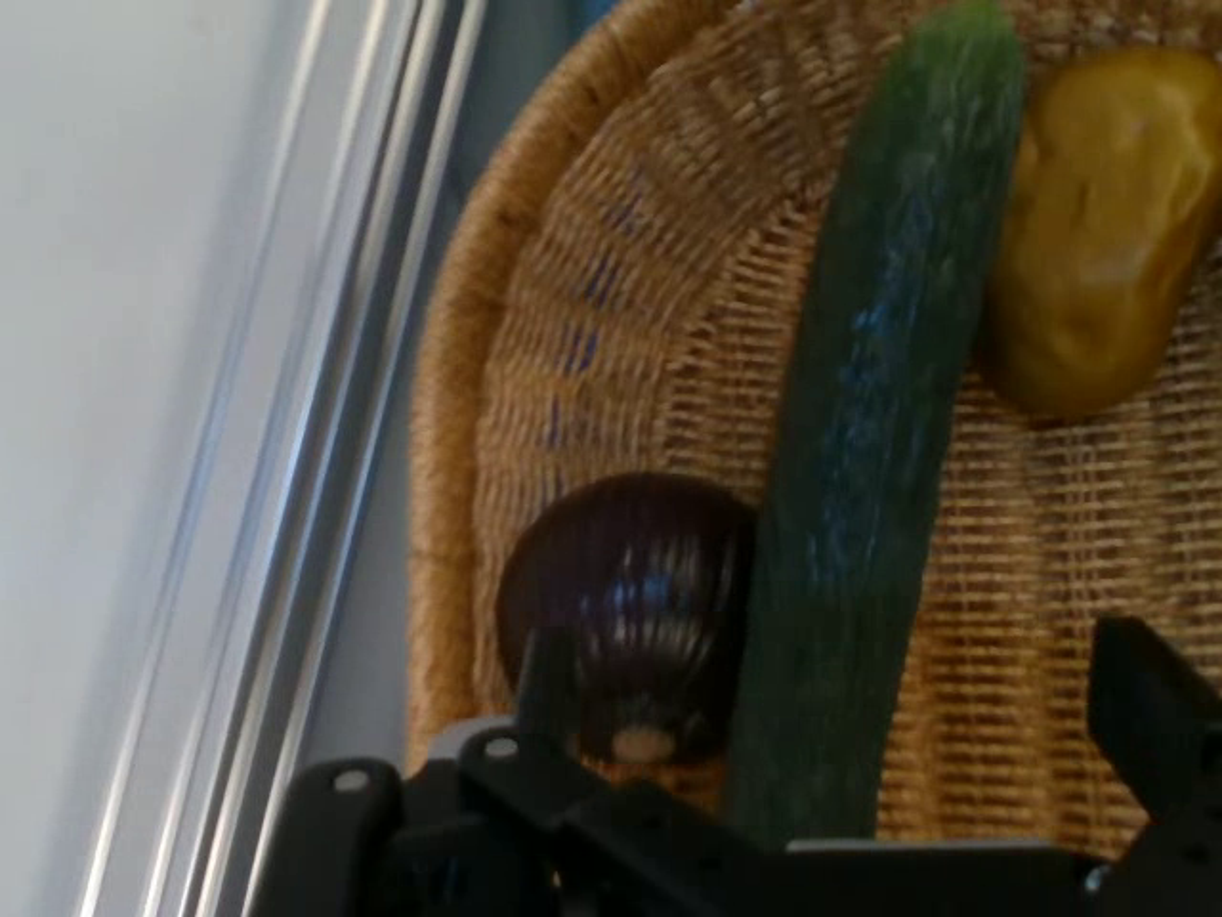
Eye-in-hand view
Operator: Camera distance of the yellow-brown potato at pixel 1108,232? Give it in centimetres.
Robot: 27.4 centimetres
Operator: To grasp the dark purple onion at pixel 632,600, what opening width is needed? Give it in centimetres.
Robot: 6.5 centimetres
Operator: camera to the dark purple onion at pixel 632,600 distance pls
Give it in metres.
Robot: 0.280 metres
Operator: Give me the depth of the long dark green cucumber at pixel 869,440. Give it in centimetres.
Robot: 25.8 centimetres
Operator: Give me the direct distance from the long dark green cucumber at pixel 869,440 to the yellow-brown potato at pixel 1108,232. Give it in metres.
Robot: 0.078 metres
